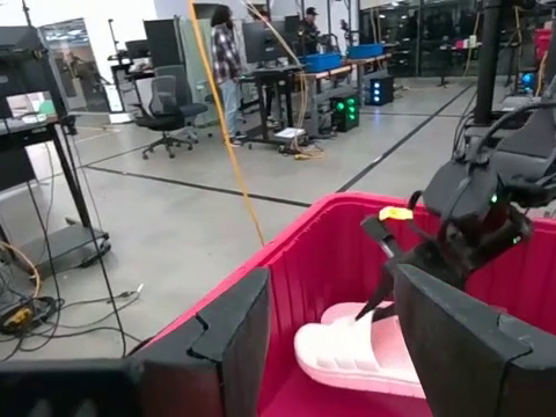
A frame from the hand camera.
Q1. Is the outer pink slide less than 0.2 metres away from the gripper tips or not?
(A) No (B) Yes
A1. (A) No

